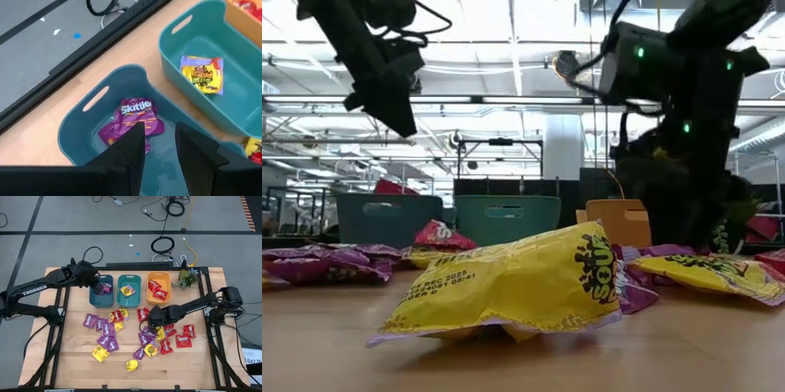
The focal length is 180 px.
How far would the fingers have to move in a straight line to touch the purple candy packet at (131,120)?
A. 256 millimetres
B. 170 millimetres
Answer: B
